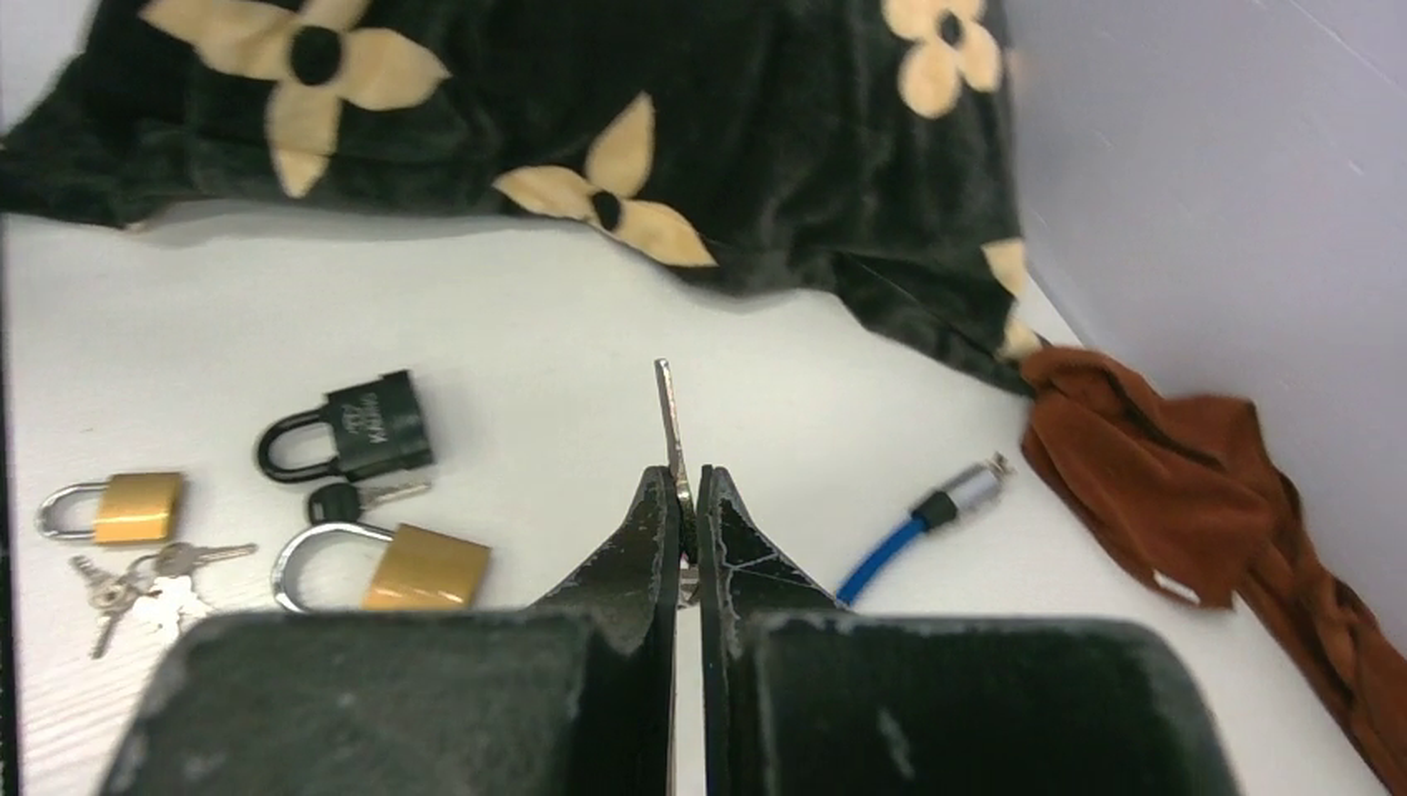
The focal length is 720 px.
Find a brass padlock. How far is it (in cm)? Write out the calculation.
Position in the image: (138, 501)
Endpoints: (109, 478), (109, 543)
Size in the image = 543 - 478 = 65 px
Actual size ≈ 3.3 cm
Distance from the camera = focal length · actual size / size in the image = 720 · 3.3 / 65 = 36.6 cm
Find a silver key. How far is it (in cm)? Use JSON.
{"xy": [115, 596], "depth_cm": 34.7}
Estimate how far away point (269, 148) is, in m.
0.432
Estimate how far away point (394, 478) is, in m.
0.405
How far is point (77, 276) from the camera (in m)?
0.426
